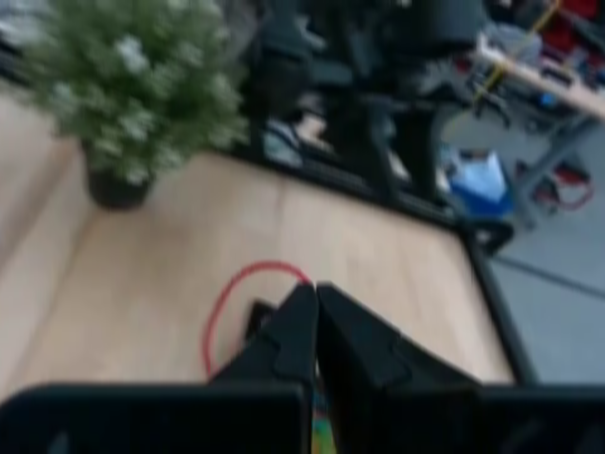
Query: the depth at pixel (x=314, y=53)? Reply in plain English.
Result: Relative to the camera, pixel (x=314, y=53) sits at a depth of 32.7 centimetres.
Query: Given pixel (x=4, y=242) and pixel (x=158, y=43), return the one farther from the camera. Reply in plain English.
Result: As for pixel (x=4, y=242) and pixel (x=158, y=43), the farther away is pixel (x=4, y=242).
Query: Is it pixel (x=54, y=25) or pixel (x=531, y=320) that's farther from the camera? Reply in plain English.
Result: Comparing pixel (x=54, y=25) with pixel (x=531, y=320), the object at greater depth is pixel (x=531, y=320).
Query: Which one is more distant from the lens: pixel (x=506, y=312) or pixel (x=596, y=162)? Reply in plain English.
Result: For pixel (x=506, y=312) versus pixel (x=596, y=162), the deeper object is pixel (x=596, y=162).
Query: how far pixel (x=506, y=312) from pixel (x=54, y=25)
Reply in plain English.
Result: Taking depth into account, pixel (x=506, y=312) and pixel (x=54, y=25) are 56.9 centimetres apart.
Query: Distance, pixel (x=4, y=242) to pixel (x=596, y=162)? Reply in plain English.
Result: Measured in 3D, the distance from pixel (x=4, y=242) to pixel (x=596, y=162) is 525.4 centimetres.
